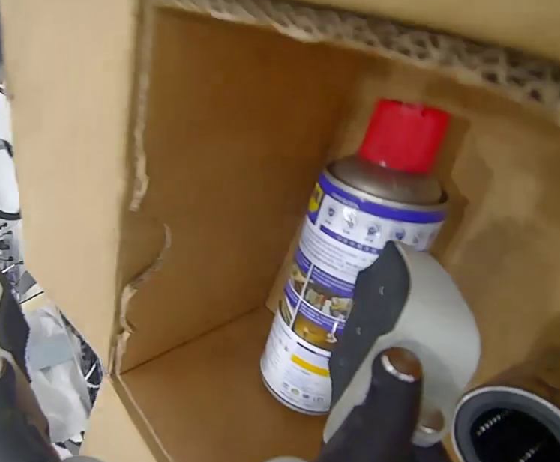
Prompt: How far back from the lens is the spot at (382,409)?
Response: Depth: 2.8 inches.

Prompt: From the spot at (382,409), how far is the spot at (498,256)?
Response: roughly 6.3 inches

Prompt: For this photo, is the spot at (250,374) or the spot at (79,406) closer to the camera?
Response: The spot at (250,374).

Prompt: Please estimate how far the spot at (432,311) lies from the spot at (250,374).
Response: They're about 8.0 inches apart.

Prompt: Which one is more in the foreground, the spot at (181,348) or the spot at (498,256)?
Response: The spot at (498,256), by the look of it.

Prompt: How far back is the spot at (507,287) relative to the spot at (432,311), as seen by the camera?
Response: Roughly 4.5 inches farther from the camera.

